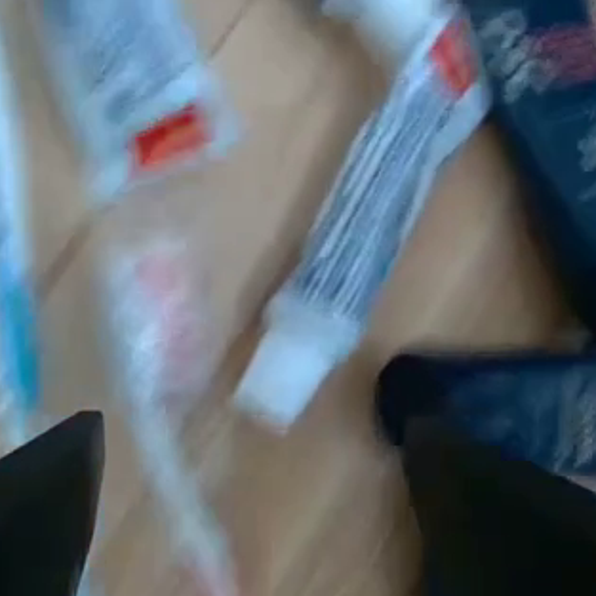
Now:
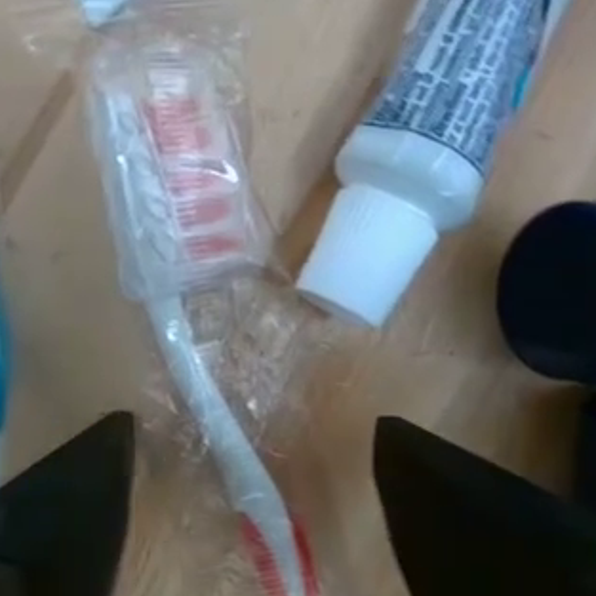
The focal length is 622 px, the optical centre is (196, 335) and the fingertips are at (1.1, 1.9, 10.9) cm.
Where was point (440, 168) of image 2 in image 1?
[332, 324]
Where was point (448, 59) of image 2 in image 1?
[340, 252]
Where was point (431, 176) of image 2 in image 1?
[326, 329]
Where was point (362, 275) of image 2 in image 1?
[280, 394]
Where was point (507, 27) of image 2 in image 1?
[377, 235]
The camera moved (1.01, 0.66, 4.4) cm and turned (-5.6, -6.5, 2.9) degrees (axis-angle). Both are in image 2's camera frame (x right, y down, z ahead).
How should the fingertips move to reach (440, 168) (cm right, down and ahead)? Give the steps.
In image 1: (332, 324)
Lens distortion: small
Without the rotation = (332, 324) rotated by (5.6, 6.5, -2.9) degrees = (407, 252)
Shift in y = 252 - 168 = 84 px
Pixels from centre = 252 - 335 = -83 px
Depth = (focal length * move down - pixels from centre * move ahead) / shift = (622 * 0.66 - (-83) * 4.4) / 84 = (410.52 - (-365.2)) / 84 = 775.72 / 84 = 9.2 cm
Right of the camera = (x - centre x) * depth / focal length = (440 - 196) * 9.2 / 622 = 3.6 cm
Down from the camera = (y - centre y) * depth / focal length = (168 - 335) * 9.2 / 622 = -2.5 cm
From the fingertips = (right, down, depth) - fingertips = (3.6, -2.5, 9.2) - (1.1, 1.9, 10.9) = (2.5, -4.4, -1.7) cm
If I closed now, would that point be between the fingertips? no
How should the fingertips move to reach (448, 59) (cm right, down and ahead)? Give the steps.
In image 1: (340, 252)
Lens distortion: small
Without the rotation = (340, 252) rotated by (5.6, 6.5, -2.9) degrees = (414, 176)
Shift in y = 176 - 59 = 117 px
Pixels from centre = 176 - 335 = -159 px
Depth = (focal length * move down - pixels from centre * move ahead) / shift = (622 * 0.66 - (-159) * 4.4) / 117 = (410.52 - (-699.6)) / 117 = 1110.12 / 117 = 9.5 cm
Right of the camera = (x - centre x) * depth / focal length = (448 - 196) * 9.5 / 622 = 3.8 cm
Down from the camera = (y - centre y) * depth / focal length = (59 - 335) * 9.5 / 622 = -4.2 cm
From the fingertips = (right, down, depth) - fingertips = (3.8, -4.2, 9.5) - (1.1, 1.9, 10.9) = (2.7, -6.1, -1.4) cm
If I closed now, would that point be between the fingertips? no
